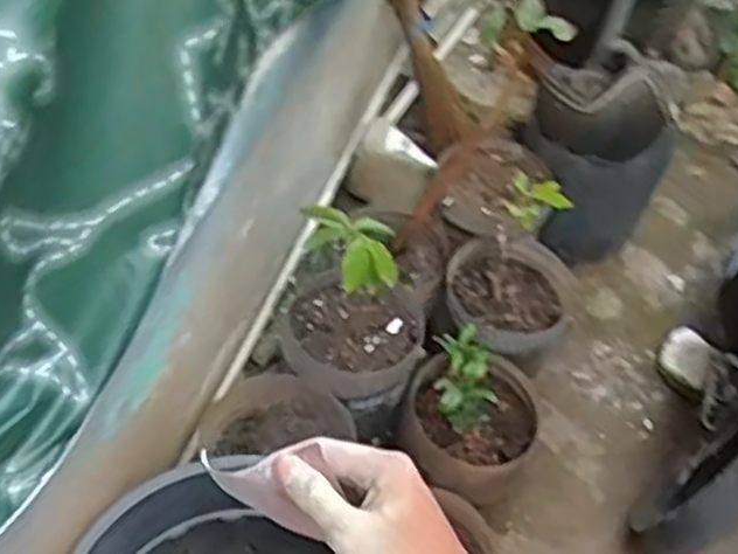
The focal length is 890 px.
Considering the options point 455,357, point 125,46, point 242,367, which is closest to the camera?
point 125,46

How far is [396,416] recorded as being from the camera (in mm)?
1755

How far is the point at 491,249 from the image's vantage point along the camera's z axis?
72.29 inches

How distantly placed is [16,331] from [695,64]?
2342 mm

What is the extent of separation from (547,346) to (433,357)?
0.351 meters

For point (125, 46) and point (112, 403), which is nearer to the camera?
point (125, 46)

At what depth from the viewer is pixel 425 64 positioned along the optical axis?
2.163 meters

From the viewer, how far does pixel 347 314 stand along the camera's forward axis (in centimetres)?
165.1

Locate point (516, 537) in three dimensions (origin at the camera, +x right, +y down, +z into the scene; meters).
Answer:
(0.276, 0.486, 1.676)

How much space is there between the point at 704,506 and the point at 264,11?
0.990 metres

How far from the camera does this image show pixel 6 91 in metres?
0.604

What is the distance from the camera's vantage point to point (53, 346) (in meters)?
0.875

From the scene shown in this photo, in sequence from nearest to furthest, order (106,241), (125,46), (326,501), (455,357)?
1. (326,501)
2. (125,46)
3. (106,241)
4. (455,357)

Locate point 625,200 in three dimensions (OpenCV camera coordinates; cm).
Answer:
(57.5, -17.2, 202.0)

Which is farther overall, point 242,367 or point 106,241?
point 242,367

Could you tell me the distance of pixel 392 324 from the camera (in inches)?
64.97

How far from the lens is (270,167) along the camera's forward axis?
1.572 metres

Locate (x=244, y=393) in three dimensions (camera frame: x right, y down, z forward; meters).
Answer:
(-0.213, 0.199, 1.518)

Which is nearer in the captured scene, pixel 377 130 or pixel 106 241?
pixel 106 241

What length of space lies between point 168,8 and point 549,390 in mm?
1278

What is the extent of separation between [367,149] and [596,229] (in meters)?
0.559

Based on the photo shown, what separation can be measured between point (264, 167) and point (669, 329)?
1.049 metres

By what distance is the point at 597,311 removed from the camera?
2.058 m
